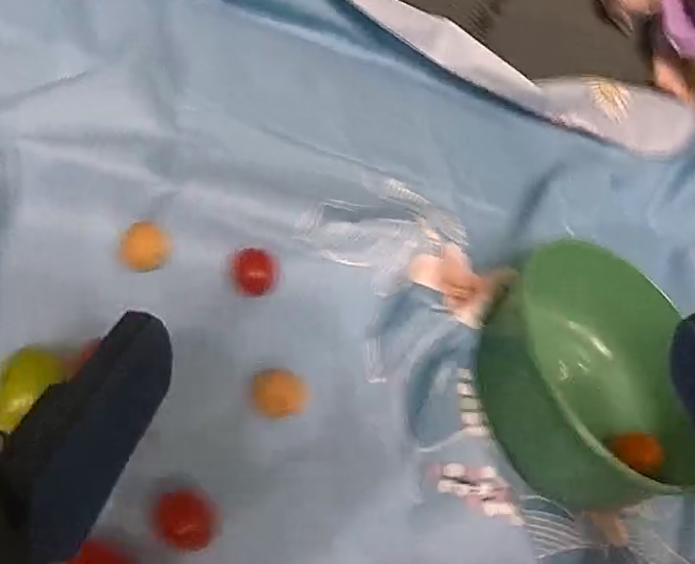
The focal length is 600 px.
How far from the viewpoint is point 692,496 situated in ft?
1.36

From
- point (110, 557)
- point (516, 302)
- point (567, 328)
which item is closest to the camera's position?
point (110, 557)

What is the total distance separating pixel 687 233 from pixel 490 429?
0.55 m

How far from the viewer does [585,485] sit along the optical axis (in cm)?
33.0

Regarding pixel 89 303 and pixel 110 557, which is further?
pixel 89 303

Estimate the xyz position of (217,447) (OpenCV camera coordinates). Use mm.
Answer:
(-66, 85, 289)

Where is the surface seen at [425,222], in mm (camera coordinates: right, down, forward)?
(55, -42, 420)

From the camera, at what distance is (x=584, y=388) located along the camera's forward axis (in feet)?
1.47

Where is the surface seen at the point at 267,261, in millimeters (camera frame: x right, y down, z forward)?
(-46, -11, 348)

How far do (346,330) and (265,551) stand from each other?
15.3cm

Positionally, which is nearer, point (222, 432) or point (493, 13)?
point (222, 432)

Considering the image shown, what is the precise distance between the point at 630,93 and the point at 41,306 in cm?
67.4

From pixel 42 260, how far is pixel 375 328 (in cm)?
20.4

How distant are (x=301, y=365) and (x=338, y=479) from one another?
0.07 m

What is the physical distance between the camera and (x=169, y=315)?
1.046 feet

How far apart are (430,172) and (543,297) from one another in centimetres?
15.0

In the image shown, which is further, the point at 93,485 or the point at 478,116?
the point at 478,116

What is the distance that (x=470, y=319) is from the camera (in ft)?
1.24

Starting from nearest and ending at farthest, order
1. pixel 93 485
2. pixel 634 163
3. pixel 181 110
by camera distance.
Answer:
pixel 93 485 < pixel 181 110 < pixel 634 163

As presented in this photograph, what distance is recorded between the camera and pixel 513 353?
1.122 feet

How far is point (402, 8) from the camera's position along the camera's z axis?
1.862ft

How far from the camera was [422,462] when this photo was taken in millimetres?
331

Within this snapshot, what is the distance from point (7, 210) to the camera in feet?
0.93
